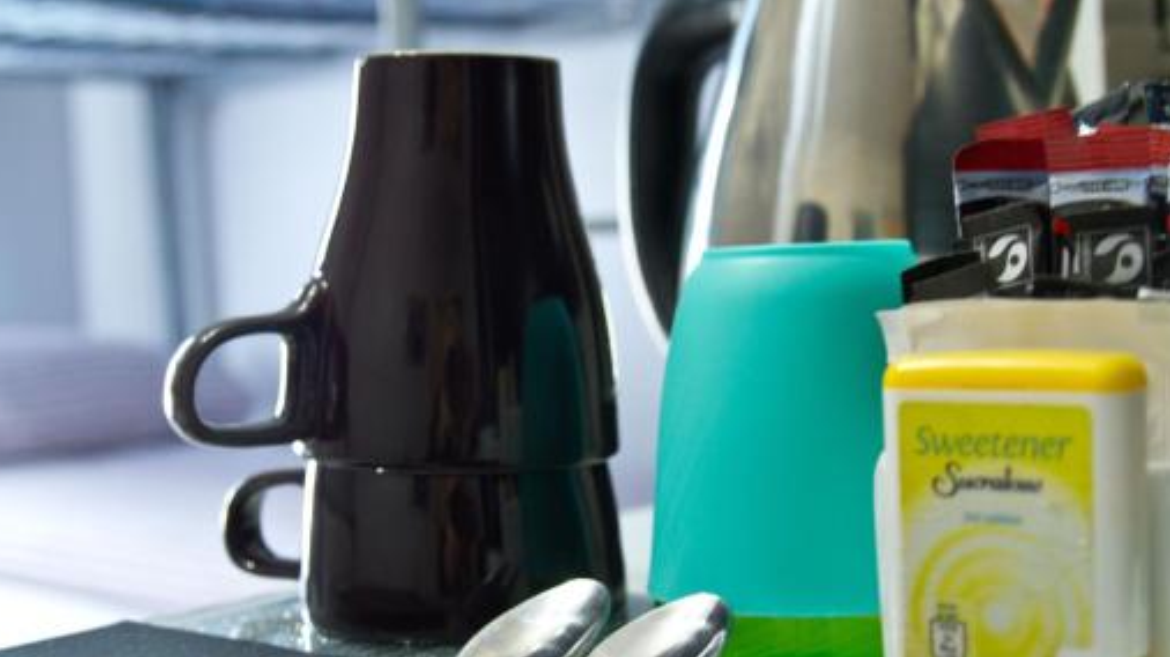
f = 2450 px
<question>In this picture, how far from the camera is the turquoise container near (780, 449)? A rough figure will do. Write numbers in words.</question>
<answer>fifty-two centimetres</answer>
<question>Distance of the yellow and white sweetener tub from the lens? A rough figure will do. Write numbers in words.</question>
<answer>forty-five centimetres</answer>
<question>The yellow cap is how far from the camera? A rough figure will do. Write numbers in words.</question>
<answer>forty-five centimetres</answer>
